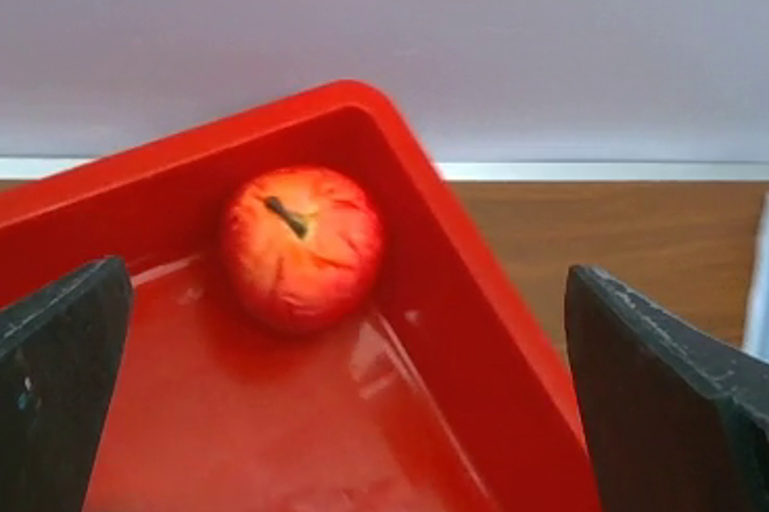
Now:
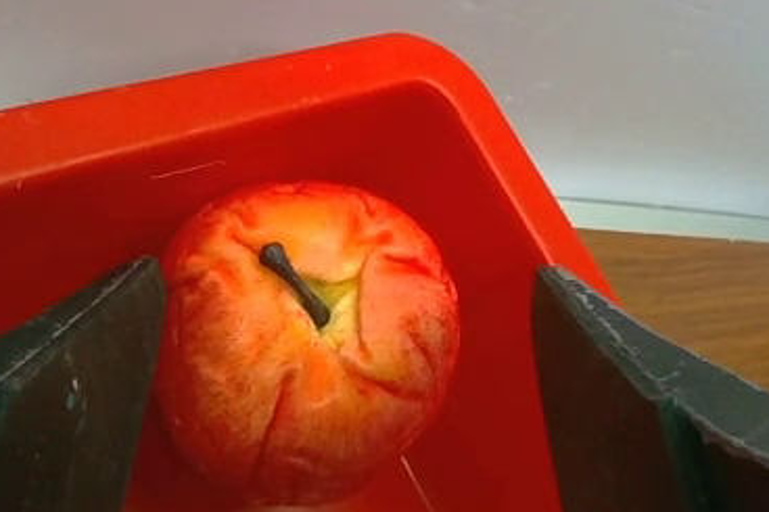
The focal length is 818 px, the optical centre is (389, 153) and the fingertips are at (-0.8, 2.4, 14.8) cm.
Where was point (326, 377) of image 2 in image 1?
[300, 260]
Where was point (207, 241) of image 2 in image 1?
[242, 199]
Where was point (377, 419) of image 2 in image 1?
[327, 279]
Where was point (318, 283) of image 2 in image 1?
[298, 215]
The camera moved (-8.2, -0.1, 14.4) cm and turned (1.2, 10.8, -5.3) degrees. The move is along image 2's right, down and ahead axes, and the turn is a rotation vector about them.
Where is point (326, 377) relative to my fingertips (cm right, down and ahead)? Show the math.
In image 1: (300, 260)
Lens distortion: small
Corrected for the turn = (300, 260) rotated by (-1.2, -10.8, 5.3) degrees = (128, 266)
Shift in x = 128 − 326 = -198 px
Pixels from centre = 128 − 389 = -261 px
Depth = (focal length × move right − pixels from centre × move ahead) / shift = (818 × (-8.2) − (-261) × 14.4) / (-198) = (-6707.6 − (-3758.4)) / (-198) = -2949.2 / (-198) = 14.9 cm
Right of the camera = (x − centre x) × depth / focal length = (326 − 389) × 14.9 / 818 = -1.1 cm
Down from the camera = (y − centre y) × depth / focal length = (377 − 153) × 14.9 / 818 = 4.1 cm
Offset = (right, down, depth) − fingertips = (-1.1, 4.1, 14.9) − (-0.8, 2.4, 14.8) = (-0.3, 1.7, 0.1) cm
Between the fingers? maybe
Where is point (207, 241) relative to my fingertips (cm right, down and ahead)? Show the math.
In image 1: (242, 199)
Lens distortion: small
Corrected for the turn = (242, 199) rotated by (-1.2, -10.8, 5.3) degrees = (70, 197)
Shift in x = 70 − 207 = -137 px
Pixels from centre = 70 − 389 = -319 px
Depth = (focal length × move right − pixels from centre × move ahead) / shift = (818 × (-8.2) − (-319) × 14.4) / (-137) = (-6707.6 − (-4593.6)) / (-137) = -2114 / (-137) = 15.4 cm
Right of the camera = (x − centre x) × depth / focal length = (207 − 389) × 15.4 / 818 = -3.4 cm
Down from the camera = (y − centre y) × depth / focal length = (241 − 153) × 15.4 / 818 = 1.7 cm
Offset = (right, down, depth) − fingertips = (-3.4, 1.7, 15.4) − (-0.8, 2.4, 14.8) = (-2.6, -0.7, 0.6) cm
Between the fingers? maybe
